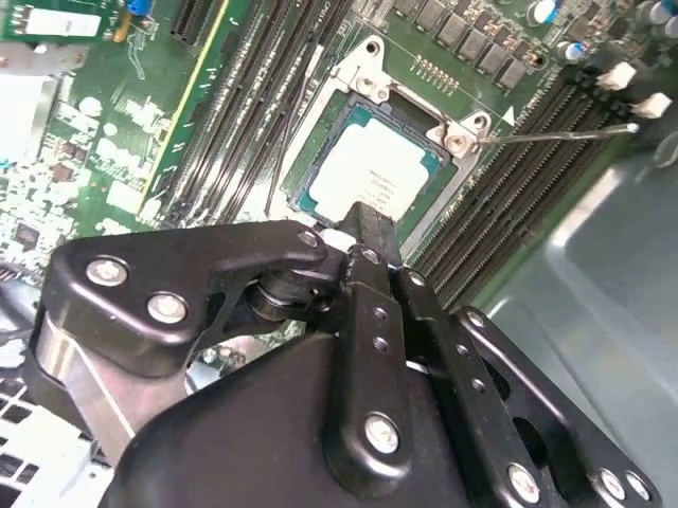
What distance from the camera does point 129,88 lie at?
0.180 metres

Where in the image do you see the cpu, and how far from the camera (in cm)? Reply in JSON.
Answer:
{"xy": [366, 169], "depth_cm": 18.6}

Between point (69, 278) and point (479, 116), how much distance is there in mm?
171

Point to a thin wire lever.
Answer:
(598, 133)

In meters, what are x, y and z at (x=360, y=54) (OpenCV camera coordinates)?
(0.010, -0.081, 0.172)

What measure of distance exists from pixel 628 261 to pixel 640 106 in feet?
0.207

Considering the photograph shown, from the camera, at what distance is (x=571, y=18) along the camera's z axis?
0.166 meters

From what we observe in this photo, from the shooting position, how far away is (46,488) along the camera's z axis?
0.210 metres

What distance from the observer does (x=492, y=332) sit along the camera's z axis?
0.116 m

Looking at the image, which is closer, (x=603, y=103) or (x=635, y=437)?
(x=635, y=437)

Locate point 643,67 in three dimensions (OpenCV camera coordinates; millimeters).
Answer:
(128, -78, 174)

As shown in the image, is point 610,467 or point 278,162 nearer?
point 610,467

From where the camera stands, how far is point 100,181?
7.81 inches

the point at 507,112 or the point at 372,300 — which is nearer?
the point at 372,300

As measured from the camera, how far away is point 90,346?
66mm

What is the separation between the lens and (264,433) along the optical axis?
61 millimetres

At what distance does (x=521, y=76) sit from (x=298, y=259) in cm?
13.6

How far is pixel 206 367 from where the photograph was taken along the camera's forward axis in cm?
25.0

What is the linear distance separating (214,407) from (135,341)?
0.053 ft
